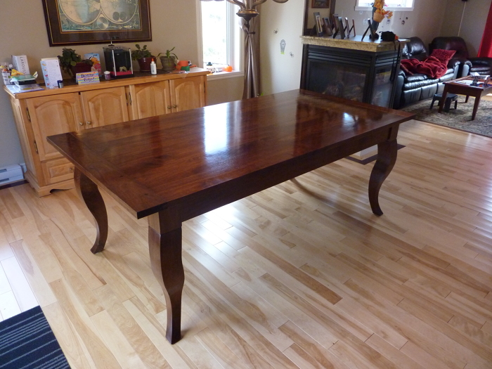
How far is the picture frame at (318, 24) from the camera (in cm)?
401.6
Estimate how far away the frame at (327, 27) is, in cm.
424.8
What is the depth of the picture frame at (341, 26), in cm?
373.4
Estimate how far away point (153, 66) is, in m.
3.293
